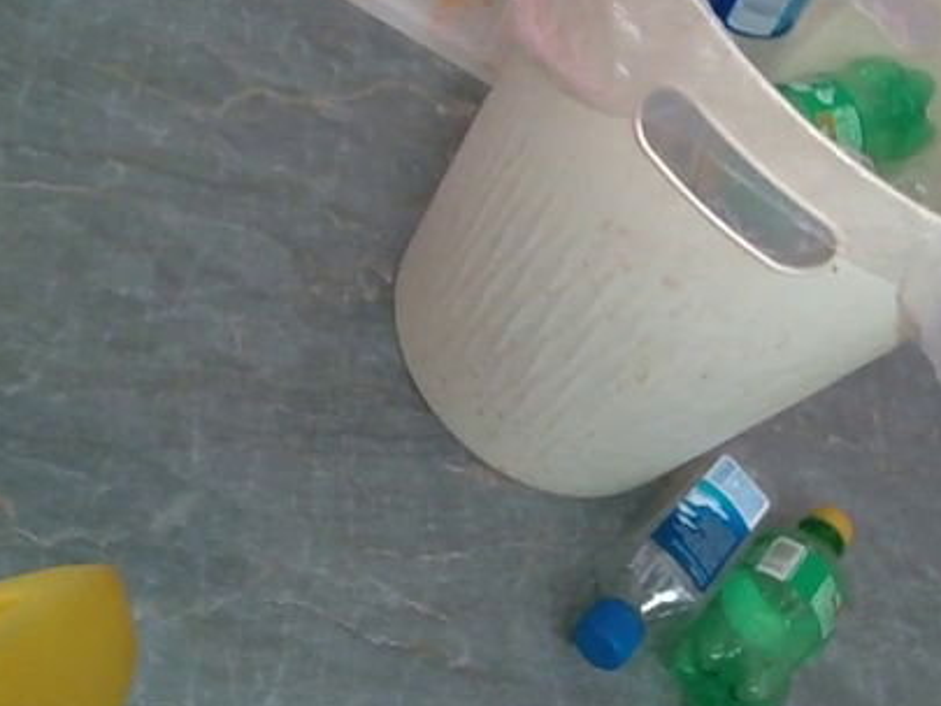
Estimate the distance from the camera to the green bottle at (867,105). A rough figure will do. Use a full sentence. The distance between the lens and the green bottle at (867,105) is 461 millimetres.
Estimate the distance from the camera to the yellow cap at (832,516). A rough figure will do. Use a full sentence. The distance between the lens and the yellow cap at (832,516) is 573 millimetres.
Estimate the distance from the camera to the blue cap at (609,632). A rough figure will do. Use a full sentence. The distance between the lens and the blue cap at (609,632) is 455 millimetres.
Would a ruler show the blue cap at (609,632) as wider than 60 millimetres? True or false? False.
